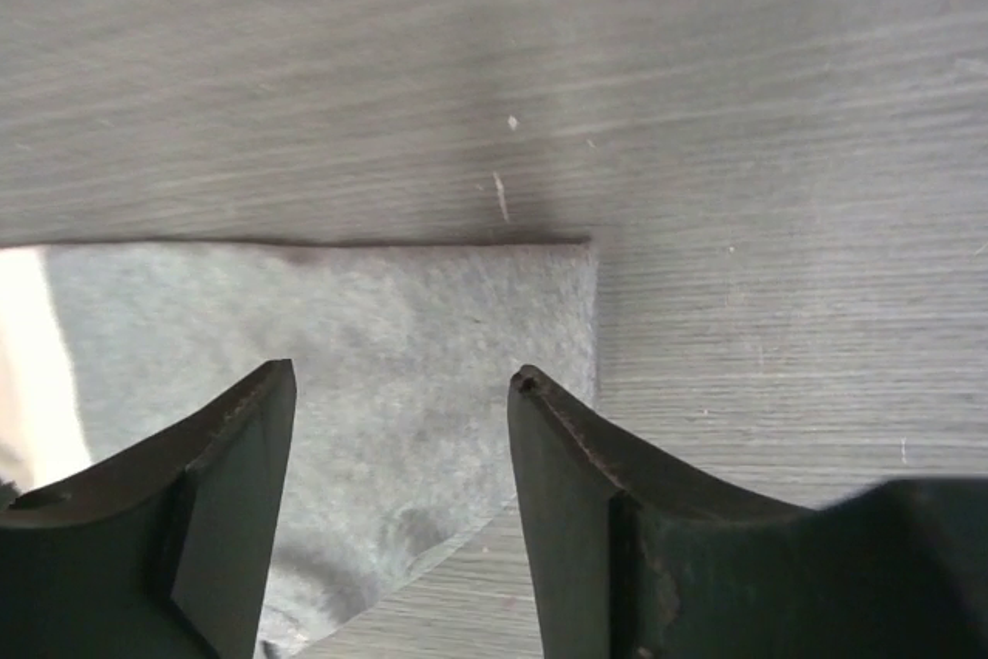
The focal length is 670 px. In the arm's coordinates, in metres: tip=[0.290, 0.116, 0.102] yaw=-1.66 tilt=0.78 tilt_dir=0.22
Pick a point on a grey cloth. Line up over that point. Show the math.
Grey cloth: at (405, 325)
Going straight down, the gripper lands at: (475, 313)
Gap right in the picture ≈ -0.027 m
Gap up in the picture ≈ -0.006 m
Picture right, in the arm's axes = (cos(yaw), sin(yaw)) = (cos(-1.66), sin(-1.66)) = (-0.089, -0.996)
Picture up, in the arm's axes = (-sin(yaw), cos(yaw)) = (0.996, -0.089)
Move = gap right × picture right + gap up × picture up = -0.027 × (-0.089, -0.996) + (-0.006) × (0.996, -0.089) = (-0.004, 0.027) m
Goal = tip + move = (0.290, 0.116) + (-0.004, 0.027) = (0.286, 0.143) m
Length of the move = √((-0.004)² + 0.027²) = 0.027 m
Already lined up (within 0.02 m)? 0.027 ≥ 0.02, so no
